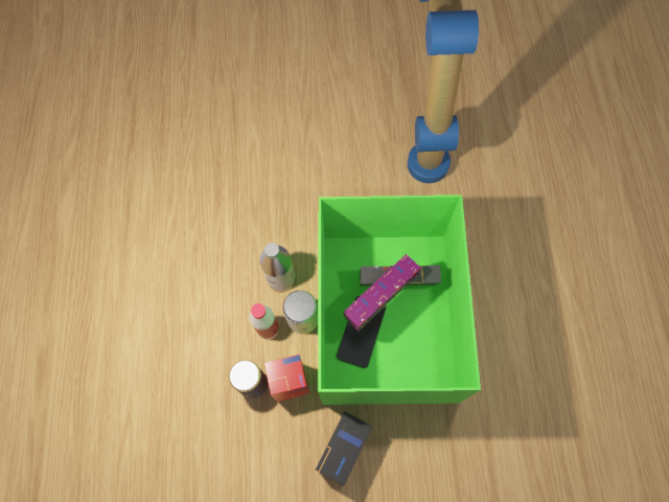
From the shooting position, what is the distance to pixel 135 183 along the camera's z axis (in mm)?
1485

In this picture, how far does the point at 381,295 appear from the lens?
48.26 inches

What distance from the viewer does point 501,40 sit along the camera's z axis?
1.622m

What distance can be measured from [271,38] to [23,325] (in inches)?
39.14

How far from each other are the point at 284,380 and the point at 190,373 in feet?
0.848

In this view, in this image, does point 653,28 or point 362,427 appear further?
point 653,28

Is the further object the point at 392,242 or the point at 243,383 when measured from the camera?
the point at 392,242

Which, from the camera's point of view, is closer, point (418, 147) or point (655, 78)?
point (418, 147)

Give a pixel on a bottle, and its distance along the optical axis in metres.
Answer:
(263, 321), 1.214 metres

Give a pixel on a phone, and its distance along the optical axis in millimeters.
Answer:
[360, 342], 1315 millimeters

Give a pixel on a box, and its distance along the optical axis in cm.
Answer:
[344,448], 117.3 cm

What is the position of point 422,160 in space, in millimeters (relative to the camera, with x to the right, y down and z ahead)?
(216, -221, 1418)

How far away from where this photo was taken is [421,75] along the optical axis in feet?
5.201

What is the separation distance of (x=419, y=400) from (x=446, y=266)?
0.333 m

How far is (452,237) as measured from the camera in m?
1.303

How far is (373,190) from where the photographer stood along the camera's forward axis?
1464 millimetres

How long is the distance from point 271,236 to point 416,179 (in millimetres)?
393

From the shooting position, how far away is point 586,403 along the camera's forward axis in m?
1.268

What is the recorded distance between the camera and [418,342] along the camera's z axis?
1321mm

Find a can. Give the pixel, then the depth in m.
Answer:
(248, 379), 1.181 m

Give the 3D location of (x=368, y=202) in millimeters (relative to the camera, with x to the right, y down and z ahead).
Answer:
(72, -103, 1230)
